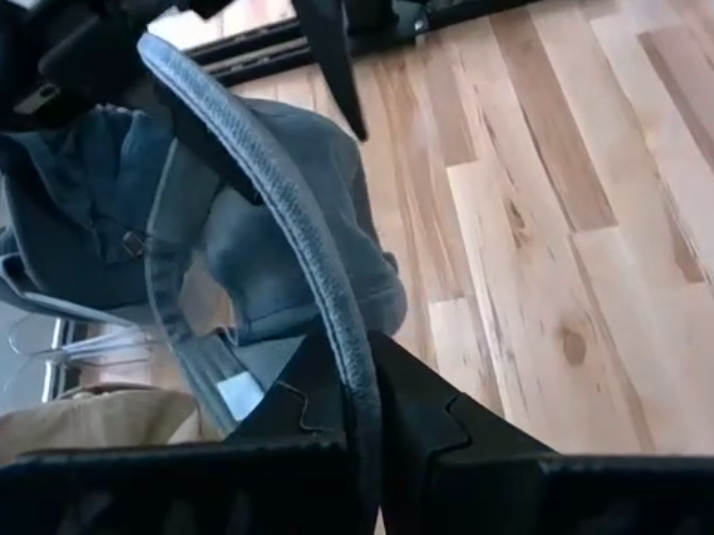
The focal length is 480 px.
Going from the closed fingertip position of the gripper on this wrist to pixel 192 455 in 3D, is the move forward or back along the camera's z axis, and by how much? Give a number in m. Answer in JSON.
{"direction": "back", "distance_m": 0.076}

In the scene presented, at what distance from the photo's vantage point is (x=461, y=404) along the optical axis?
7.2cm

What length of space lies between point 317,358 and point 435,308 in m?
0.367

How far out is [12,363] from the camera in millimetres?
1540

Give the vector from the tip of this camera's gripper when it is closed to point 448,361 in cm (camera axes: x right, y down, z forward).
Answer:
(7.5, 6.2, 31.1)

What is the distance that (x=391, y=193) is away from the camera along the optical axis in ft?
1.668

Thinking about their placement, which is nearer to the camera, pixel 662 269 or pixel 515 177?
pixel 662 269

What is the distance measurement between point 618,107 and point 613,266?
17.9cm

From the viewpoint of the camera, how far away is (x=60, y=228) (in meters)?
0.422

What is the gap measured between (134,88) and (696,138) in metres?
0.498

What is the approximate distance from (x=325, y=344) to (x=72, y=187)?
43.3 cm

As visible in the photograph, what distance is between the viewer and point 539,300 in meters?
0.428

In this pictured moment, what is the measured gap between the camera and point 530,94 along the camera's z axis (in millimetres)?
529

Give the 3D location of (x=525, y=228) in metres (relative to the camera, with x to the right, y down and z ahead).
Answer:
(0.157, -0.037, 0.461)

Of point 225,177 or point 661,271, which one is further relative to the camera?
point 661,271

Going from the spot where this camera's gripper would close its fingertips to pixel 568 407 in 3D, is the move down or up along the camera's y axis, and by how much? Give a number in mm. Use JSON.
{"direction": "down", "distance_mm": 91}

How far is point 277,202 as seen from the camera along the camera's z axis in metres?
0.085

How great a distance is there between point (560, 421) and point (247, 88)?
1.734 feet

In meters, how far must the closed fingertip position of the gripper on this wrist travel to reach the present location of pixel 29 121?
0.174

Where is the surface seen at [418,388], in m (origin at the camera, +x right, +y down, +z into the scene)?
(0.010, 0.019, 0.077)

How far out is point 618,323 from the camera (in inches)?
16.03

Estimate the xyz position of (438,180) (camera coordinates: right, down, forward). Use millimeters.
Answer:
(83, -90, 505)

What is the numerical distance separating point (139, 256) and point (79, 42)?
0.336 meters

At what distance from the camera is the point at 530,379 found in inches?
15.81

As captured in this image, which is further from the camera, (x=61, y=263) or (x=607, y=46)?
(x=607, y=46)

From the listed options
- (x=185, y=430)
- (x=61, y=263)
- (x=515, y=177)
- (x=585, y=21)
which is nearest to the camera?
(x=185, y=430)

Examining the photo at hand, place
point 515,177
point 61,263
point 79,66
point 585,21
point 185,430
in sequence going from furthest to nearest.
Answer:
point 585,21, point 515,177, point 61,263, point 185,430, point 79,66
